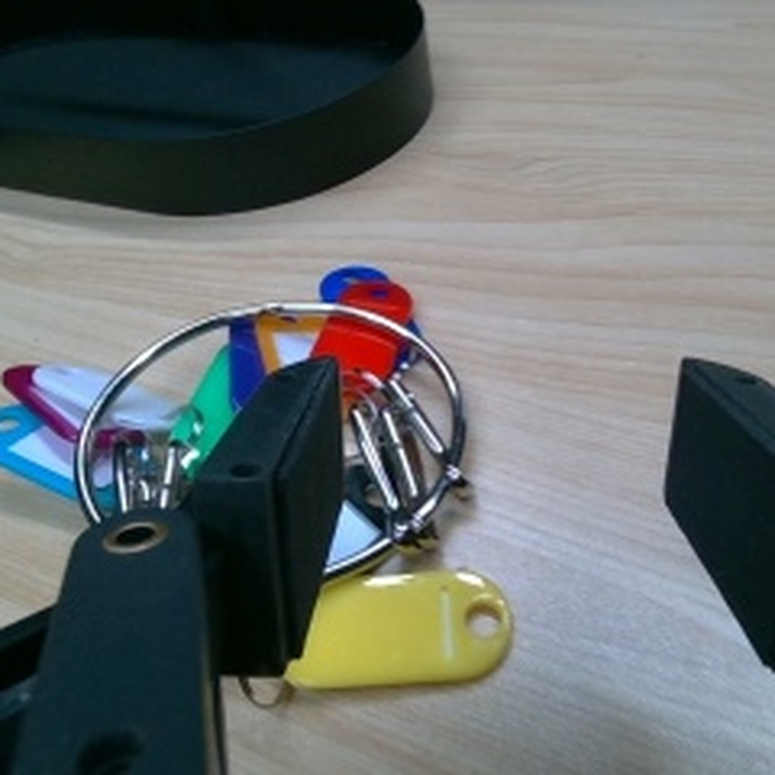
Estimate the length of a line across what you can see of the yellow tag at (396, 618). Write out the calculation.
Physical size ≈ 2.0 cm
Edge pixels: (394, 577), (401, 684)
Apparent size = sqrt((401 - 394)^2 + (684 - 577)^2) = 107 px
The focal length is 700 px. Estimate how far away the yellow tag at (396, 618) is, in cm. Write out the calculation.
Depth = focal length * physical size / apparent size = 700 * 2.0 / 107 = 13.1 cm
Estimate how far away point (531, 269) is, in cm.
21.3
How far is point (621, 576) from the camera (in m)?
0.143
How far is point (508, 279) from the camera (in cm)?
21.1
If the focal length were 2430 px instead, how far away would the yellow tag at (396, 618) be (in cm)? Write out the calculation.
Depth = focal length * physical size / apparent size = 2430 * 2.0 / 107 = 45.4 cm
